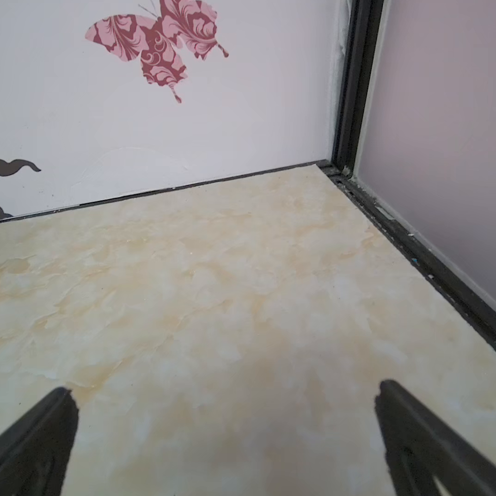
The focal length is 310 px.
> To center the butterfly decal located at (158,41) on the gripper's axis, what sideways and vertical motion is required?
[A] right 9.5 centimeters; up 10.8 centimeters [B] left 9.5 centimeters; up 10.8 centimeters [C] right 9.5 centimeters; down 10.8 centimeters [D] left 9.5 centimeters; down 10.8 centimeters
B
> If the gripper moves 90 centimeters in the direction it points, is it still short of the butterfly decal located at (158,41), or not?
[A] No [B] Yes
A
